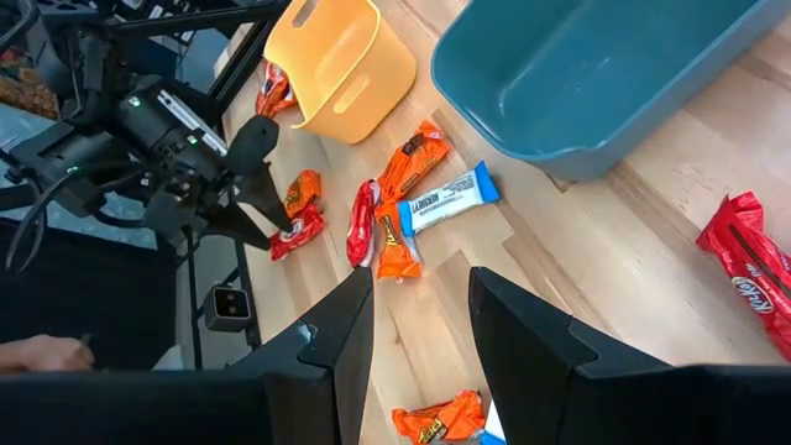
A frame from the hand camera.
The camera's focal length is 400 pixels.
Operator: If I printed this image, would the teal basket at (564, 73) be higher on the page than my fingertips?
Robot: yes
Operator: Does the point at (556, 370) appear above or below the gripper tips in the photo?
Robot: below
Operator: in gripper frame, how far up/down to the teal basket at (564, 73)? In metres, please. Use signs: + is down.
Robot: -0.053
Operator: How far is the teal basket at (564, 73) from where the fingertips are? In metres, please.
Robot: 0.255
